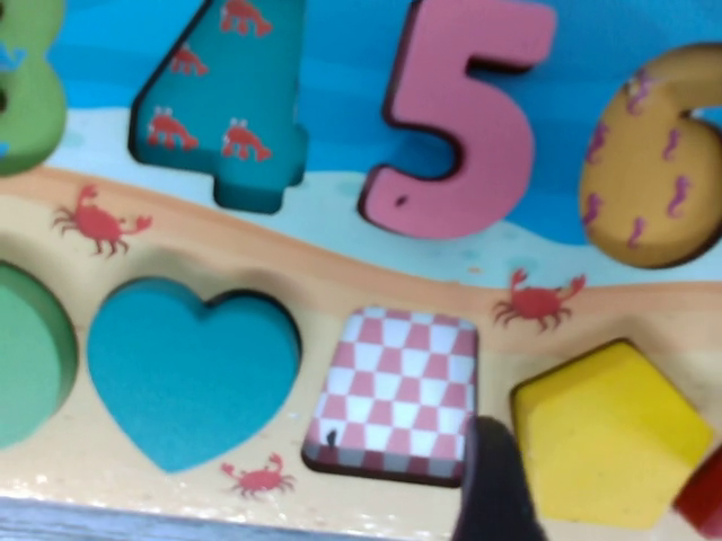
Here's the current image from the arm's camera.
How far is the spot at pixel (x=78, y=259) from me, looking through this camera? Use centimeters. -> 11.2 cm
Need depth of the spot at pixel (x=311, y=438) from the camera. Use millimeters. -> 125 mm
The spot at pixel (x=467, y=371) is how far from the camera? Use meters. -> 0.122 m
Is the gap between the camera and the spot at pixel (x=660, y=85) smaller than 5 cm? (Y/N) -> N
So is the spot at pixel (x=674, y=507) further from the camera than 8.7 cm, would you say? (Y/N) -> Y
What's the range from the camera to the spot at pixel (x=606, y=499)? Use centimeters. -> 12.2 cm
